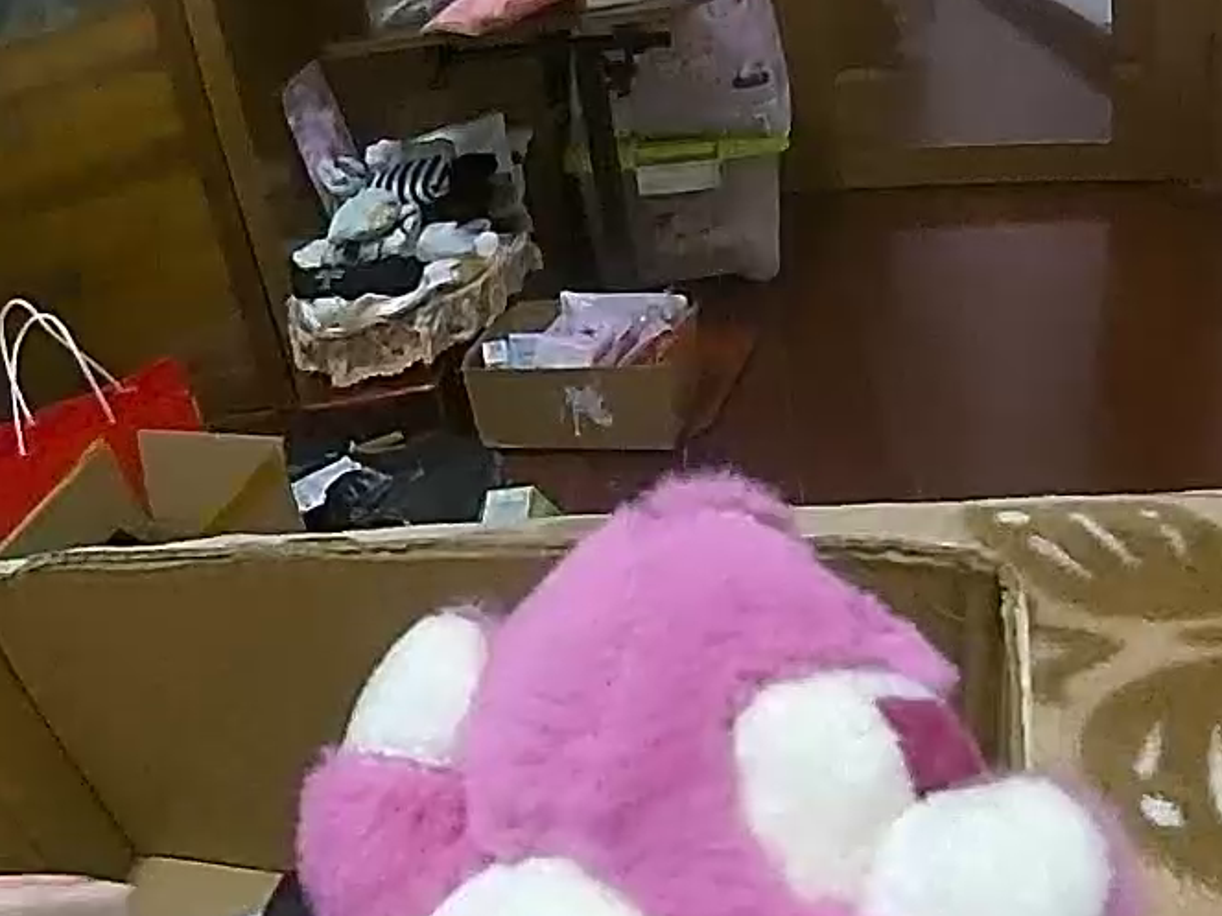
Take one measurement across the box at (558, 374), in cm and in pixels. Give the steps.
Real size ≈ 25.8 cm
Edges: (463, 373), (701, 377)
Apparent size = √((701 - 463)² + (377 - 373)²) = 238 px
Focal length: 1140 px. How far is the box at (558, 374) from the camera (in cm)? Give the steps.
Distance from the camera = focal length × real size / apparent size = 1140 × 25.8 / 238 = 123.6 cm
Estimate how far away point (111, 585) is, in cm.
23.4
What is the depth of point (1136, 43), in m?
1.580
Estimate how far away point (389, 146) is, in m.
1.298
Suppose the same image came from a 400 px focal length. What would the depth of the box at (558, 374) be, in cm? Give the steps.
Distance from the camera = focal length × real size / apparent size = 400 × 25.8 / 238 = 43.4 cm
